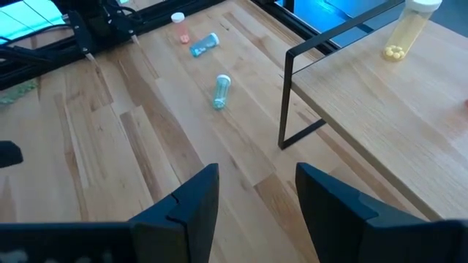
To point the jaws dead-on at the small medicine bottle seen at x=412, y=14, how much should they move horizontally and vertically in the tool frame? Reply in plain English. In the wrist camera view, aligning the jaws with the small medicine bottle seen at x=412, y=14 takes a move of 14.7 cm to the right and 8.1 cm up.
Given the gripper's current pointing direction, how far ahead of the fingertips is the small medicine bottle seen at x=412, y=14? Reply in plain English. The approach depth from the fingertips to the small medicine bottle seen at x=412, y=14 is about 14.4 cm.
